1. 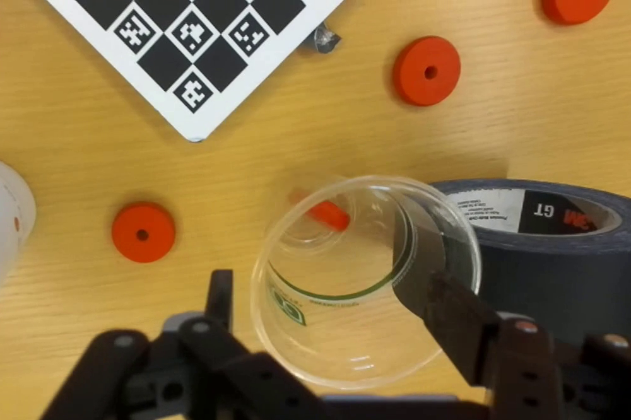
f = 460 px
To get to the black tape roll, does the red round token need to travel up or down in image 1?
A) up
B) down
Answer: B
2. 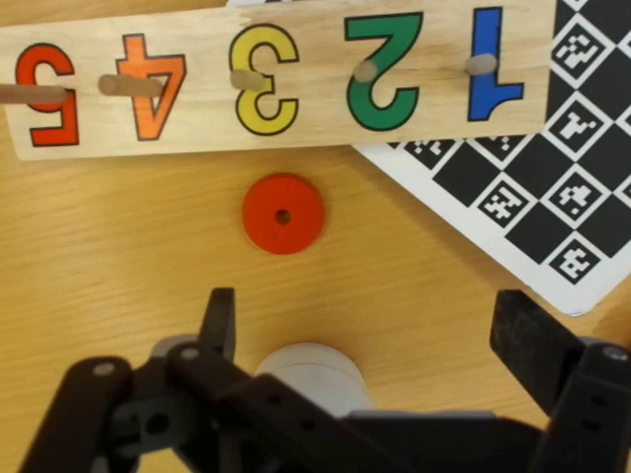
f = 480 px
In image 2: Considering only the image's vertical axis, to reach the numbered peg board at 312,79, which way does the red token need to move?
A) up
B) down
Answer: A
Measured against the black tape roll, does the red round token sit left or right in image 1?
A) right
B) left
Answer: B
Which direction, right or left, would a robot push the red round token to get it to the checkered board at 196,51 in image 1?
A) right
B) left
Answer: B
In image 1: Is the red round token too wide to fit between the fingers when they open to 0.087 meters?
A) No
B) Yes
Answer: A
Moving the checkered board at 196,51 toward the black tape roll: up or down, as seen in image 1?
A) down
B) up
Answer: A
